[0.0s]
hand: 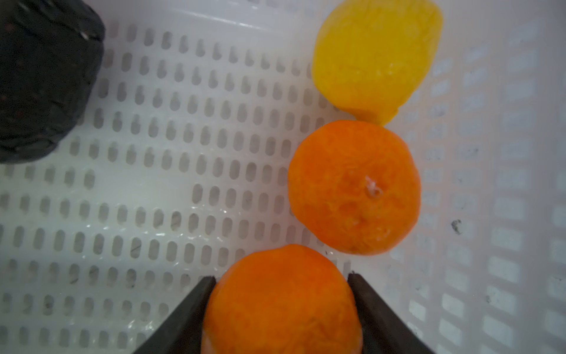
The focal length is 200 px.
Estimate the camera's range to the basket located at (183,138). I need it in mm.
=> 114
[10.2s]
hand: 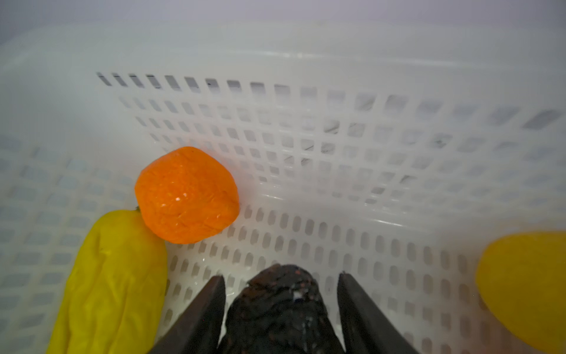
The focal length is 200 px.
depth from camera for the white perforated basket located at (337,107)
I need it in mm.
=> 77
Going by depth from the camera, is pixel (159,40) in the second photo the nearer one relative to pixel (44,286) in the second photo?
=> Yes
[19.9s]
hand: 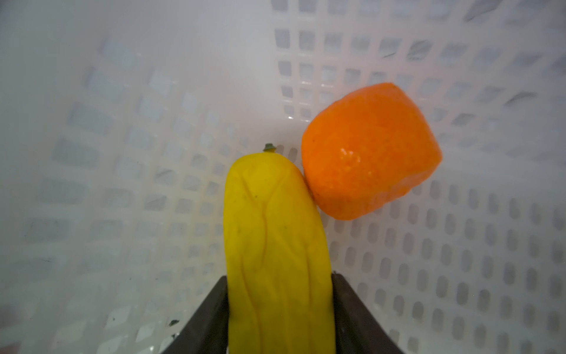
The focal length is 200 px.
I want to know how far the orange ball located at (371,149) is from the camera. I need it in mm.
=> 71
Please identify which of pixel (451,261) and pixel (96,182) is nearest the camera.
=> pixel (96,182)
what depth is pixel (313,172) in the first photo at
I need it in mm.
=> 85
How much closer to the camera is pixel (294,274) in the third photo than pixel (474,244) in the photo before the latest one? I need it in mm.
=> 51
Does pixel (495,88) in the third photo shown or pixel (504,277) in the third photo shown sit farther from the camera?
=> pixel (504,277) in the third photo shown
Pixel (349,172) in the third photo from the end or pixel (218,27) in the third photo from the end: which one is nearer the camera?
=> pixel (349,172) in the third photo from the end
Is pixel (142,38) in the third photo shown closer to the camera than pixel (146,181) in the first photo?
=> Yes
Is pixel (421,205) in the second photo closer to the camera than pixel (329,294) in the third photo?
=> No
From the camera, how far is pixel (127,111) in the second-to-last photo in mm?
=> 114
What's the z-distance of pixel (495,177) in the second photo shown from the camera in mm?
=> 83
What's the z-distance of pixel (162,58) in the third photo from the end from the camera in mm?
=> 114
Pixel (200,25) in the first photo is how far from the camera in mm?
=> 116
